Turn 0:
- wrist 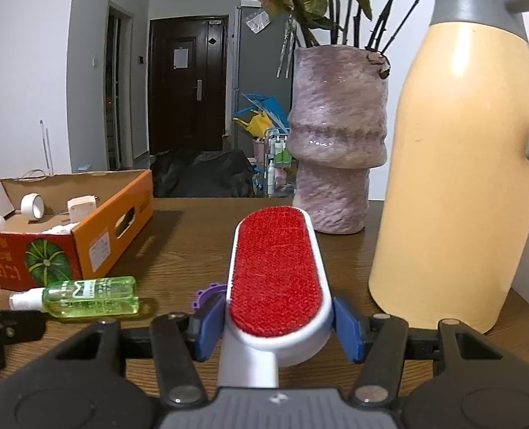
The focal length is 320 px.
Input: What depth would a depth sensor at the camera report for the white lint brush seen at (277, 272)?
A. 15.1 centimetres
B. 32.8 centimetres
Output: A.
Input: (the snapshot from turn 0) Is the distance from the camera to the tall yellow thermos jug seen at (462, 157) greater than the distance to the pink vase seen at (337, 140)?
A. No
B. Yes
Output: A.
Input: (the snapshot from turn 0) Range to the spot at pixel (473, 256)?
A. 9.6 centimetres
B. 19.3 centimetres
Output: B.
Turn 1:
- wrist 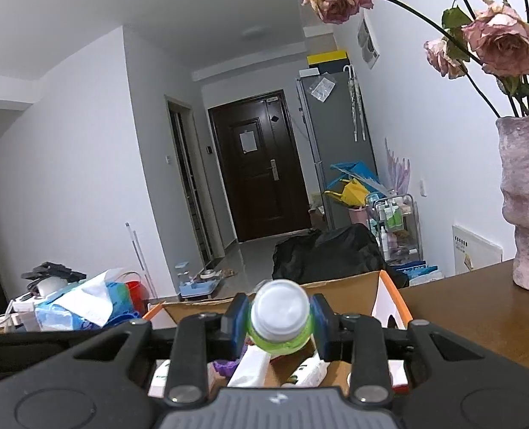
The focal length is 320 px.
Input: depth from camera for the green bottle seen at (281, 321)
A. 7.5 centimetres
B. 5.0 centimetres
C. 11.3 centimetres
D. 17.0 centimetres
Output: C.
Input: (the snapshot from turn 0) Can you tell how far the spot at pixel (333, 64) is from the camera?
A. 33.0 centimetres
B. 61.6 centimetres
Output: A.
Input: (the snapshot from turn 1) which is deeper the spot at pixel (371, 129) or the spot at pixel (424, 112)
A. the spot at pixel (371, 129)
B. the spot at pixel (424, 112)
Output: A.
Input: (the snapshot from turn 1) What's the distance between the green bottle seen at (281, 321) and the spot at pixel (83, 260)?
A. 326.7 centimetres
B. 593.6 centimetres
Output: A.
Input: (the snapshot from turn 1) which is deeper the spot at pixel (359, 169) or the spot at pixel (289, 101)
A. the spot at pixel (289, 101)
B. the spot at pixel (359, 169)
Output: A.
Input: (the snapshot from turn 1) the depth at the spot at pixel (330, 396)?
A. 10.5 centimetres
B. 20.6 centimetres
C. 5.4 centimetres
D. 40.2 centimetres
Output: C.
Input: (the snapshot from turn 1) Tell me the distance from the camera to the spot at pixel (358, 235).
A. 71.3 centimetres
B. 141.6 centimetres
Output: B.
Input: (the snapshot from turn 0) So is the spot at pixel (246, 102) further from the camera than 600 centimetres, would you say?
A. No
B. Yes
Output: A.
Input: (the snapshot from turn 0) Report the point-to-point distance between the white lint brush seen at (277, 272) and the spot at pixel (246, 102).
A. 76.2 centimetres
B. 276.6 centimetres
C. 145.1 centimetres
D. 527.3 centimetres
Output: B.
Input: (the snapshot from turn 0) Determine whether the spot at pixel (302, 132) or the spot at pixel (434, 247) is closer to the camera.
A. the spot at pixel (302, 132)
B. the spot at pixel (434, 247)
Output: B.
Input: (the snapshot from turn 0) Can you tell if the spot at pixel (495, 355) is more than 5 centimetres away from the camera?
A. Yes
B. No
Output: A.
